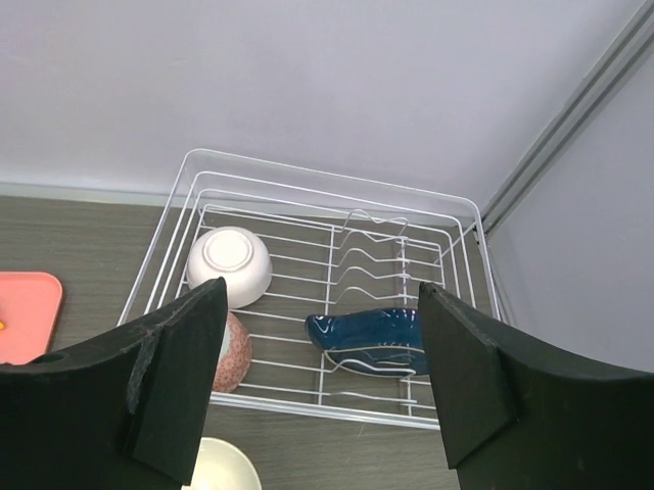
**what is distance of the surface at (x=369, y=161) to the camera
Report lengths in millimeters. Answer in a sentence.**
The distance between the lens and the surface at (x=369, y=161) is 591 mm.

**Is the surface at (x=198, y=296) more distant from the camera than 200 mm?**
No.

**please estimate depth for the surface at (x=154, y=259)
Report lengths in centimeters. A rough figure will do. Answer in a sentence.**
The depth of the surface at (x=154, y=259) is 54 cm.

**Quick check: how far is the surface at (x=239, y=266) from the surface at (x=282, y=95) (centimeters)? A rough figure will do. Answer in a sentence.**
The direct distance between the surface at (x=239, y=266) and the surface at (x=282, y=95) works out to 22 cm.

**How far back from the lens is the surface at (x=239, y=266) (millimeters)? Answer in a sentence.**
The surface at (x=239, y=266) sits 478 mm from the camera.

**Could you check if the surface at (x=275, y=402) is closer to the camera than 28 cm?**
No.

